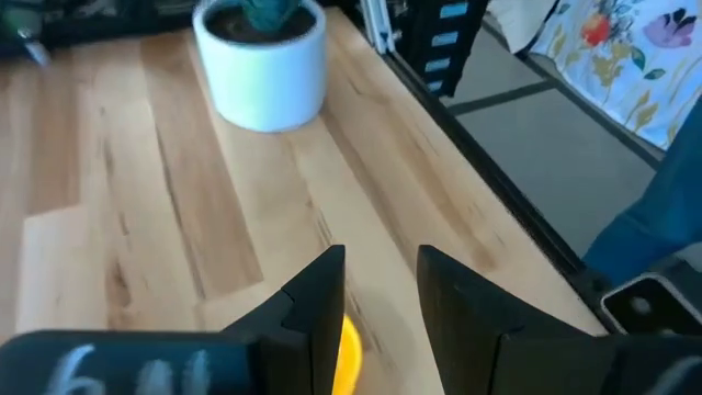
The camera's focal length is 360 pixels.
### Along the viewing direction, how far away is the point at x=354, y=371 in centimetres? Format: JSON
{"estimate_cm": 19.4}

### Along the viewing direction, how far away is the point at x=117, y=135 in centimetres? Format: JSON
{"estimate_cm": 28.5}

### Along the viewing direction, how far away is the point at x=318, y=203 in centimetres? Format: JSON
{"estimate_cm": 26.0}

### Along the viewing direction, how far away is the yellow cup at x=350, y=358 in centimetres? Format: JSON
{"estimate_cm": 19.7}

### Along the viewing direction, how far away is the point at x=629, y=42 in centimetres? Format: JSON
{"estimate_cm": 157.4}

### Along the viewing direction, how far away is the point at x=226, y=275 in centimetres? Format: JSON
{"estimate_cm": 22.2}

